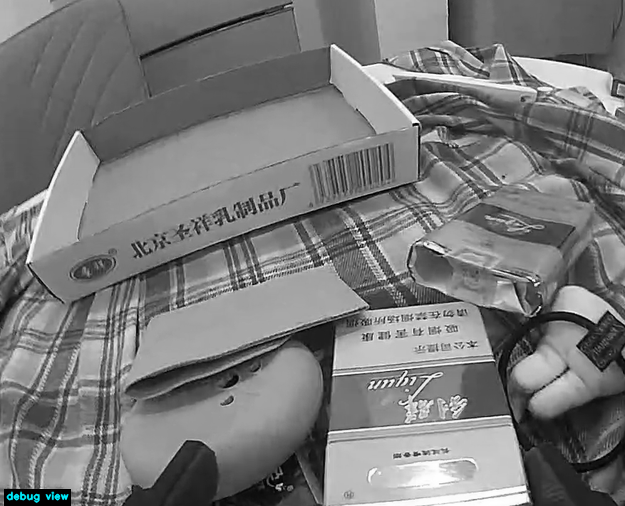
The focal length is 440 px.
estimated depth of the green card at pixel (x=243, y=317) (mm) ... 177
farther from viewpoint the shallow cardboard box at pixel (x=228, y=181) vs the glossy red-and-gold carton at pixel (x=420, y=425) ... shallow cardboard box
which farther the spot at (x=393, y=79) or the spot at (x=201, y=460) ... spot at (x=393, y=79)
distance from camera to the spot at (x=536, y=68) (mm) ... 414
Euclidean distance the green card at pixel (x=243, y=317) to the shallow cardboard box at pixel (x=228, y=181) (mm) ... 82
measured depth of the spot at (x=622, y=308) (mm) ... 157
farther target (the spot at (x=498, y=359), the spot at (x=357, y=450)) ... spot at (x=498, y=359)
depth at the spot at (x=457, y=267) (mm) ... 163
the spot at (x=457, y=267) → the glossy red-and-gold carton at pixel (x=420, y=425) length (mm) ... 70
